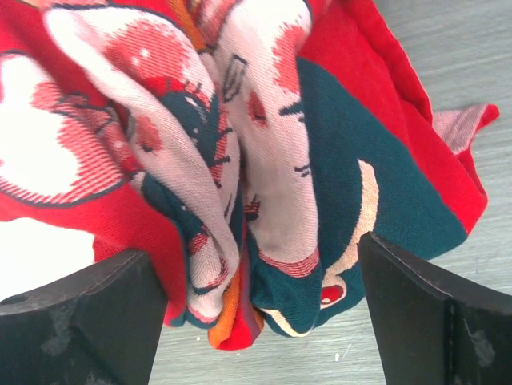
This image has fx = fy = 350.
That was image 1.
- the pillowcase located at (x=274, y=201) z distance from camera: 17.3 cm.
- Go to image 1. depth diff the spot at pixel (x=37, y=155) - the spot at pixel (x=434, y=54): -22.2 cm.
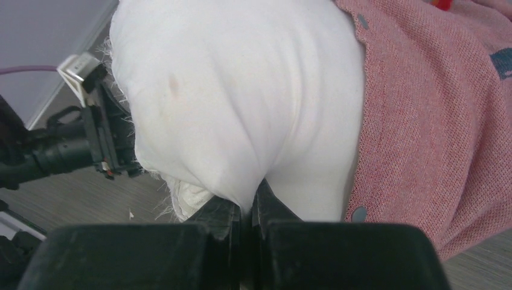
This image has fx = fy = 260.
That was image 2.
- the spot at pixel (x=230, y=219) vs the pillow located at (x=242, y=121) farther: The pillow located at (x=242, y=121).
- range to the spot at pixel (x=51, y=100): 60.7 cm.
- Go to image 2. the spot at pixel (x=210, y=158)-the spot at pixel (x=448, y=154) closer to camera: The spot at pixel (x=210, y=158).
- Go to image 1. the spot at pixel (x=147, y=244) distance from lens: 12.2 cm.
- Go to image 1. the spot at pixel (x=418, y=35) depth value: 34.2 cm.
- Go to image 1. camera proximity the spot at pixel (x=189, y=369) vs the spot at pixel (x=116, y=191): The spot at pixel (x=116, y=191).
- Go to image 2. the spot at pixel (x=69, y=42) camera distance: 66.4 cm.
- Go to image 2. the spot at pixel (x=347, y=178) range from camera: 14.8 cm.
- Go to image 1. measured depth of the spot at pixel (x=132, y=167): 12.5 cm.
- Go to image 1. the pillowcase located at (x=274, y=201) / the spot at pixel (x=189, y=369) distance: 32.2 cm.
